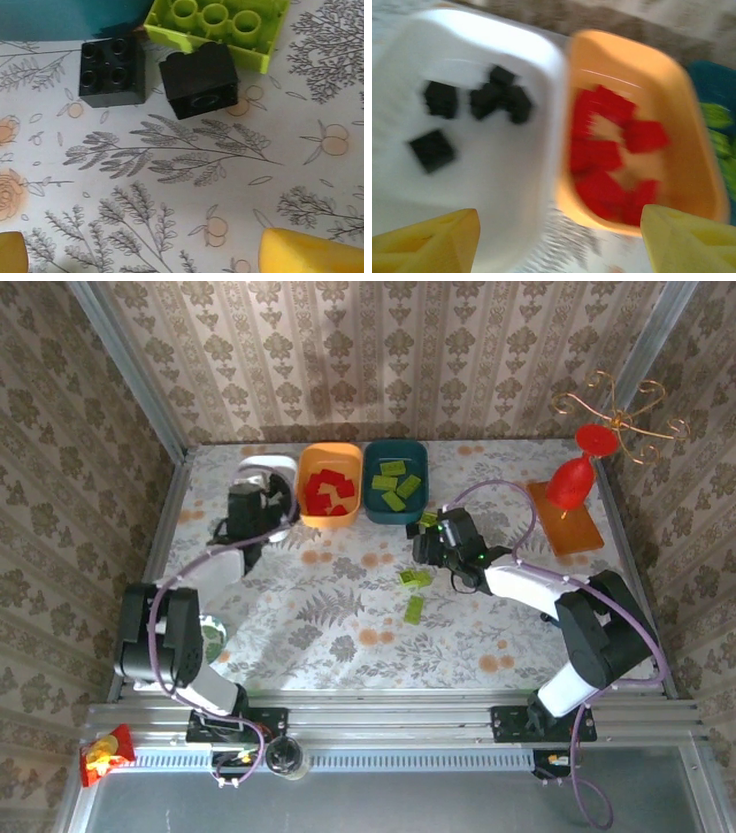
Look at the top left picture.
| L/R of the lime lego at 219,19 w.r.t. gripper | right |
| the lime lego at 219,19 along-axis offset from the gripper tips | 10.6 cm |
